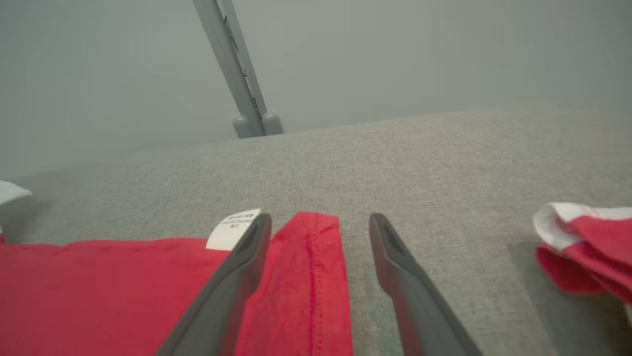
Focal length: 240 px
* **viewer distance to the label near (x=232, y=229):** 14.9 cm
* **estimated depth of the spot at pixel (x=285, y=13):** 41.5 cm
* **closer to camera (the spot at pixel (x=74, y=203) vs the spot at pixel (x=569, y=293)):** the spot at pixel (x=569, y=293)
* **Euclidean distance the spot at pixel (x=119, y=146) to the label near (x=232, y=229):** 67.7 cm
